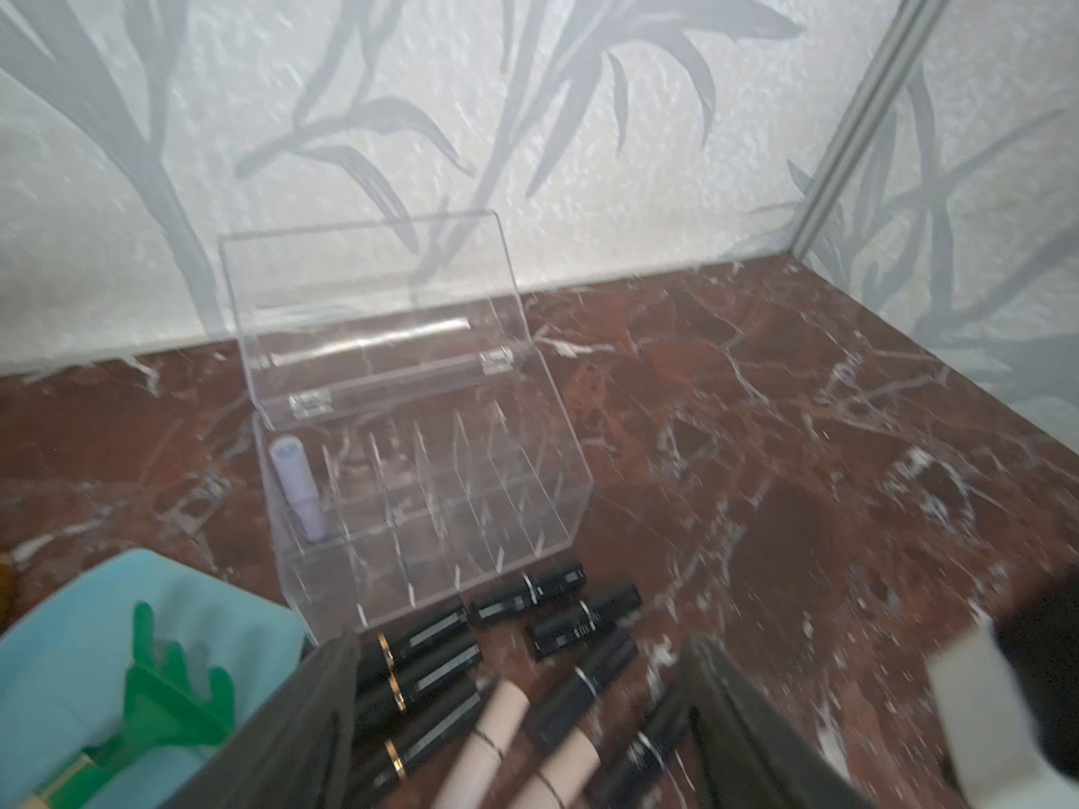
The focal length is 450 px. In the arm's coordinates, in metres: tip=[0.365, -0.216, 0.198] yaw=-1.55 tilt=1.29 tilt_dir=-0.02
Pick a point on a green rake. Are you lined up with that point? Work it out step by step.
Green rake: at (164, 694)
Where the gripper would land if lowered straight down: (470, 806)
Offset right in the picture ≈ -0.158 m
Offset up in the picture ≈ 0.038 m
Picture right, in the arm's axes = (cos(yaw), sin(yaw)) = (cos(-1.55), sin(-1.55)) = (0.021, -1.000)
Picture up, in the arm's axes = (-sin(yaw), cos(yaw)) = (1.000, 0.021)
Move = offset right × picture right + offset up × picture up = -0.158 × (0.021, -1.000) + 0.038 × (1.000, 0.021) = (0.035, 0.159) m
Goal = tip + move = (0.365, -0.216) + (0.035, 0.159) = (0.400, -0.057) m
Length of the move = √(0.035² + 0.159²) = 0.163 m
Lined up (within 0.02 m)? 0.163 ≥ 0.02, so no
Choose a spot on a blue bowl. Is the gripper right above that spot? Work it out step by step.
Blue bowl: at (10, 701)
Where the gripper would land if lowered straight down: (470, 806)
Offset right in the picture ≈ -0.233 m
Offset up in the picture ≈ 0.035 m
Picture right, in the arm's axes = (cos(yaw), sin(yaw)) = (cos(-1.55), sin(-1.55)) = (0.021, -1.000)
Picture up, in the arm's axes = (-sin(yaw), cos(yaw)) = (1.000, 0.021)
Move = offset right × picture right + offset up × picture up = -0.233 × (0.021, -1.000) + 0.035 × (1.000, 0.021) = (0.030, 0.234) m
Goal = tip + move = (0.365, -0.216) + (0.030, 0.234) = (0.395, 0.018) m
Length of the move = √(0.030² + 0.234²) = 0.236 m
Lined up (within 0.02 m)? 0.236 ≥ 0.02, so no
